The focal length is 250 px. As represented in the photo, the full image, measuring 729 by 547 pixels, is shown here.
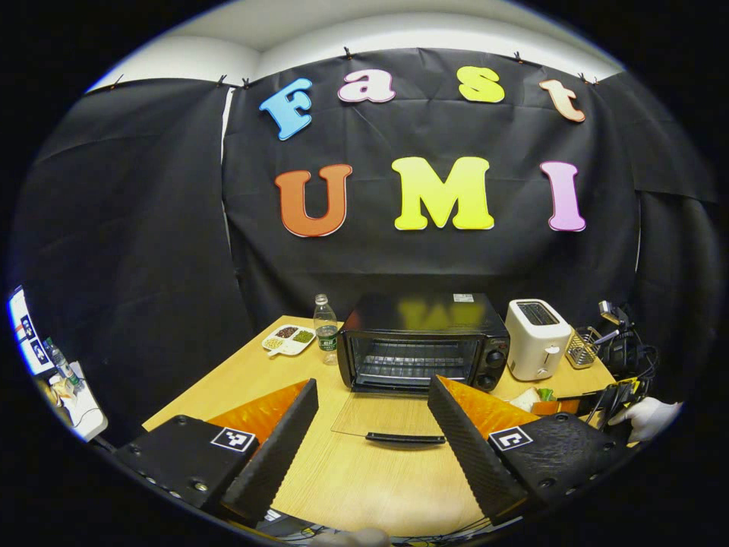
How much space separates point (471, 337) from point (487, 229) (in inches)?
19.92

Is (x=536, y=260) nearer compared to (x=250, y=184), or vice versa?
(x=536, y=260)

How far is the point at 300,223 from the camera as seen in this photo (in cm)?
85.4

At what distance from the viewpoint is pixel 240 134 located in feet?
2.511

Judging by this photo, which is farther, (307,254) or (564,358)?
(307,254)

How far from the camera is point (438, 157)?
72.0 cm

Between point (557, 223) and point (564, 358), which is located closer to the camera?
point (564, 358)

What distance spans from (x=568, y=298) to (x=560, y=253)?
19.5 centimetres

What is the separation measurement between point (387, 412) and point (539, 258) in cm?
71.2

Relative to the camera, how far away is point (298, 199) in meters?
0.834

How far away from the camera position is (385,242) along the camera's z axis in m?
0.812

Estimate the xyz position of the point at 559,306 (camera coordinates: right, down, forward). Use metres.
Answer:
(0.709, 0.132, 0.665)

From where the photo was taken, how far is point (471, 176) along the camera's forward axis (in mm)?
709

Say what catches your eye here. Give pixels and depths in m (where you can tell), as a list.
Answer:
- black electric oven (425, 341)
- water bottle (325, 327)
- divided snack dish (288, 339): 0.684 m

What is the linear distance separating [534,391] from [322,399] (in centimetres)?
43.1

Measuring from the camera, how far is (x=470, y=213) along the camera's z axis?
2.411 ft

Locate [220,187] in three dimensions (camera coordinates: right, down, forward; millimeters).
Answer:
(-591, -402, 805)

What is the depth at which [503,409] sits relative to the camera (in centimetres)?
8.4
